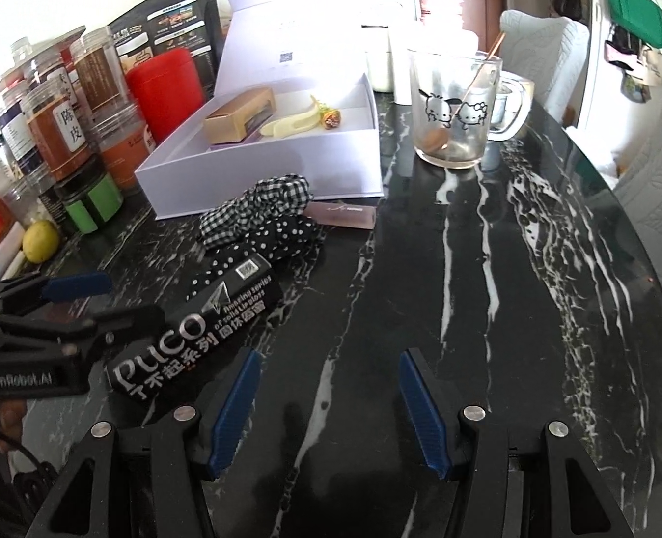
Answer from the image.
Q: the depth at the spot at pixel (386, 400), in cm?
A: 13.4 centimeters
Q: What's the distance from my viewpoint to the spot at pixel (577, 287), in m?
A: 0.154 meters
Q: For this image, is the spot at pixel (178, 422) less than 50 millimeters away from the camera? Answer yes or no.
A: no
